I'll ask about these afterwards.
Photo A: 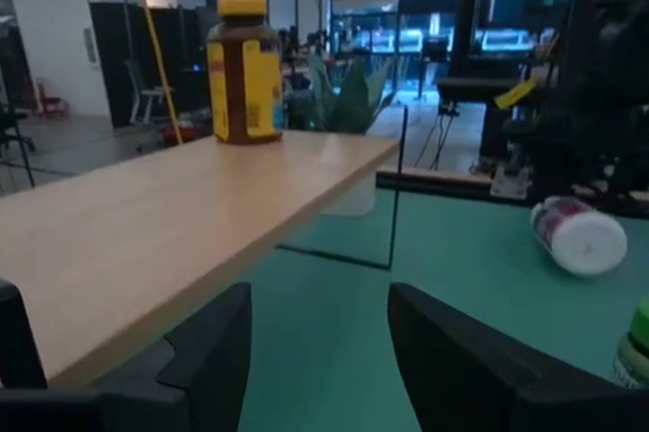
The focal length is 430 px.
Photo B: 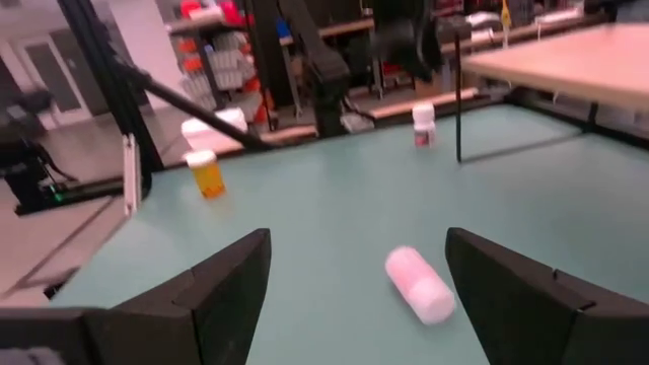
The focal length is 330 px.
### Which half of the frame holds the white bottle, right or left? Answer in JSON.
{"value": "right"}

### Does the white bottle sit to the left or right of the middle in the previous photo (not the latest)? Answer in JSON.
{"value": "right"}

